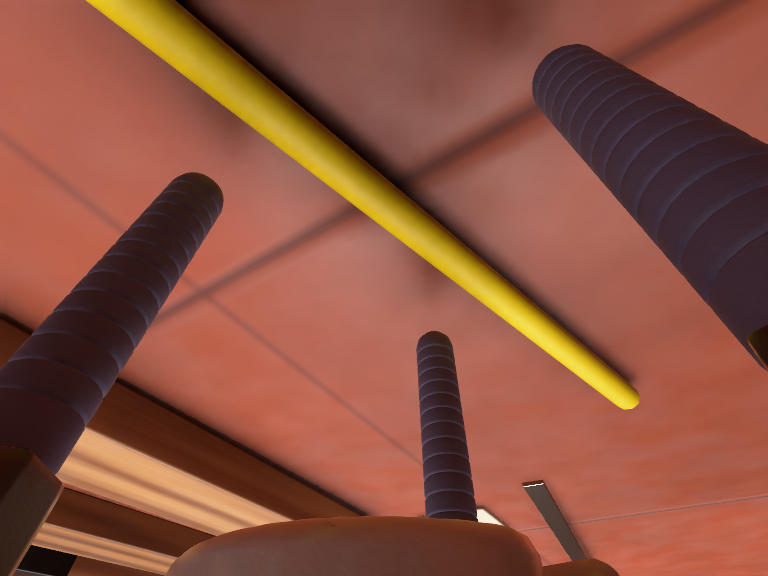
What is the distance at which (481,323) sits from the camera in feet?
0.694

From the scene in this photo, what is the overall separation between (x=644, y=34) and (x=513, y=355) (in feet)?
0.541

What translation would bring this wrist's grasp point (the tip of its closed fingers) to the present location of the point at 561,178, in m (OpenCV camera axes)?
(0.068, -0.020, 0.013)

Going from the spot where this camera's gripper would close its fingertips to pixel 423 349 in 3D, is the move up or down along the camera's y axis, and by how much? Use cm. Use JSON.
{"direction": "down", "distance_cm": 5.1}

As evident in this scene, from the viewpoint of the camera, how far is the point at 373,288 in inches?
7.69

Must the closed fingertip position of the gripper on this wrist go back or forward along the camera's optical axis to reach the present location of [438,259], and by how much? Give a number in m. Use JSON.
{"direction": "forward", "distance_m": 0.023}

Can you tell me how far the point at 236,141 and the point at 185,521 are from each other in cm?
35.6

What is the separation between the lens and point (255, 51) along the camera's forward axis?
12.4cm

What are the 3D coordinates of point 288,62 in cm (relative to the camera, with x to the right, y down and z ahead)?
(-3.2, -7.6, 12.6)

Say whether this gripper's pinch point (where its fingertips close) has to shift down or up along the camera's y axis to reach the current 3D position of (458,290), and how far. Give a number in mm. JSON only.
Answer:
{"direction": "down", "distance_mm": 25}

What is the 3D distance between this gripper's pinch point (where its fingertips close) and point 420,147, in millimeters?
32

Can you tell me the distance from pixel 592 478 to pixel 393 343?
272 mm

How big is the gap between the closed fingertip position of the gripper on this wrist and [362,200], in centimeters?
1.5

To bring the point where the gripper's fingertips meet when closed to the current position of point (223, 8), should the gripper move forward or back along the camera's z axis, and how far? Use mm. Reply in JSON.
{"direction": "back", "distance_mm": 22}

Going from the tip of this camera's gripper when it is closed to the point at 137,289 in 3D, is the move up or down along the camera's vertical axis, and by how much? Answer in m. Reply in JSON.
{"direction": "down", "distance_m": 0.024}

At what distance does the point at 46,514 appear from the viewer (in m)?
0.063

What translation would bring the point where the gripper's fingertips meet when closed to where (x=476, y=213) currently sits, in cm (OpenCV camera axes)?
(3.7, -0.8, 2.5)

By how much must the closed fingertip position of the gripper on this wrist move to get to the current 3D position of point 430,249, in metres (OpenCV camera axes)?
(0.016, 0.008, 0.019)

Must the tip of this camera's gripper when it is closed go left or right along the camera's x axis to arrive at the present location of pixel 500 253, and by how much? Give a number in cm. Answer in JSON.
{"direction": "right", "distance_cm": 5.2}

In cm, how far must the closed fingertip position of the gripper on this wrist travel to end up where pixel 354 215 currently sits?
3.2
